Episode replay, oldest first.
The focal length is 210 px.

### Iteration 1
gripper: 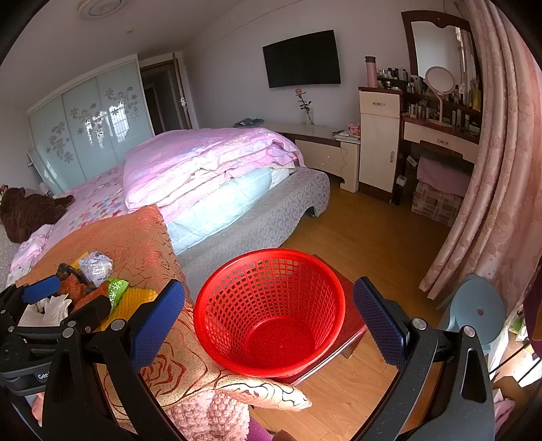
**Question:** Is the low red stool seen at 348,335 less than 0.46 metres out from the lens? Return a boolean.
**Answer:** True

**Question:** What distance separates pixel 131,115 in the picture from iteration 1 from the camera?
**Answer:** 2.60 metres


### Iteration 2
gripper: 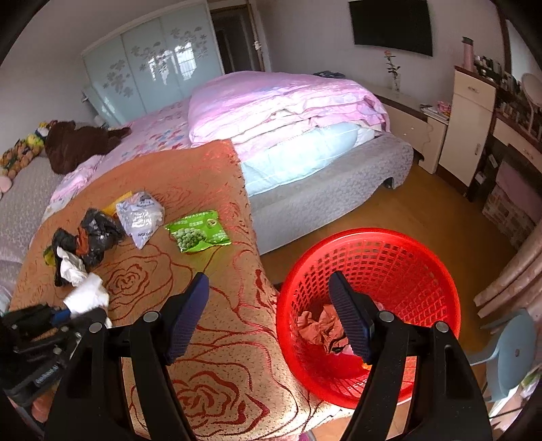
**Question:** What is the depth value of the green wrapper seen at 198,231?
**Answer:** 0.19 metres

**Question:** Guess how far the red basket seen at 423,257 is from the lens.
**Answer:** 0.20 metres

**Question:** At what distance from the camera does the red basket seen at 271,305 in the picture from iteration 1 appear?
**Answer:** 0.40 metres

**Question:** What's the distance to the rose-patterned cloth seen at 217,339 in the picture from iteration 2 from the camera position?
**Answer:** 0.13 metres

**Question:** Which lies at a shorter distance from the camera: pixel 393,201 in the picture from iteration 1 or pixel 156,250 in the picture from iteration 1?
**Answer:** Pixel 156,250 in the picture from iteration 1

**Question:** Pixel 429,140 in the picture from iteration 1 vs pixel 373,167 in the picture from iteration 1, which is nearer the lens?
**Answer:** Pixel 429,140 in the picture from iteration 1

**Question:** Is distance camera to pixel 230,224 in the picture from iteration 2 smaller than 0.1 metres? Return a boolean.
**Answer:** False

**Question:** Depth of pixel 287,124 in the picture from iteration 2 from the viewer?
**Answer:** 0.69 metres

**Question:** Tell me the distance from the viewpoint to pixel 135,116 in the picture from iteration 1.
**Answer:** 2.66 metres

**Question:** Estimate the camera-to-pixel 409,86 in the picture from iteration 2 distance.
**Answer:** 1.15 metres

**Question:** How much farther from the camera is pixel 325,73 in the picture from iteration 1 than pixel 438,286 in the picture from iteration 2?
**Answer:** 1.24 metres

